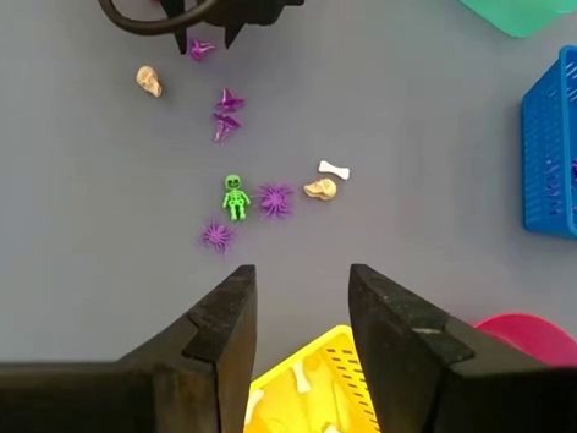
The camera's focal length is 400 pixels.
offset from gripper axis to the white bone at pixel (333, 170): 4.0 cm right, 2.1 cm down
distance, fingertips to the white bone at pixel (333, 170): 22.3 cm
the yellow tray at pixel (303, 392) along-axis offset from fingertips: 13.0 cm
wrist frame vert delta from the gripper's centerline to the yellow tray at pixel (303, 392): 16.3 cm down
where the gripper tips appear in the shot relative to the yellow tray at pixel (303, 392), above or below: above
